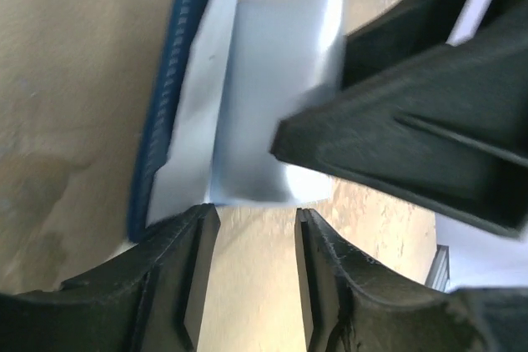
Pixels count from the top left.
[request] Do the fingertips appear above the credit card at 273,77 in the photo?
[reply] No.
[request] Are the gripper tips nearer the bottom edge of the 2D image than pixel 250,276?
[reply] No.
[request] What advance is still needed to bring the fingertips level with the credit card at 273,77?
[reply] Roughly 44 millimetres ahead of the tips.
